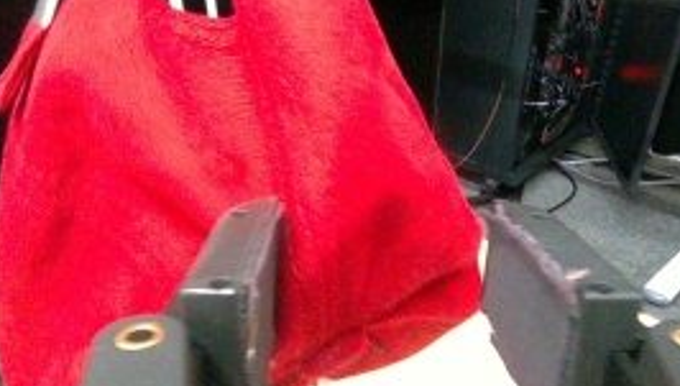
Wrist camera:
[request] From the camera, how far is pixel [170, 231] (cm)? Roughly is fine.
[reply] 12
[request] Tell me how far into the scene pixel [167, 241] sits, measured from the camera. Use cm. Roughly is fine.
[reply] 12
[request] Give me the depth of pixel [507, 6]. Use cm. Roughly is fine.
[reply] 149
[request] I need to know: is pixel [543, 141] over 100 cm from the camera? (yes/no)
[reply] Yes.
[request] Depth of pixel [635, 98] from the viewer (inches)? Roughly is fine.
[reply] 67
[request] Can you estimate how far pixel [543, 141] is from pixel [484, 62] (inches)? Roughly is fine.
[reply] 20
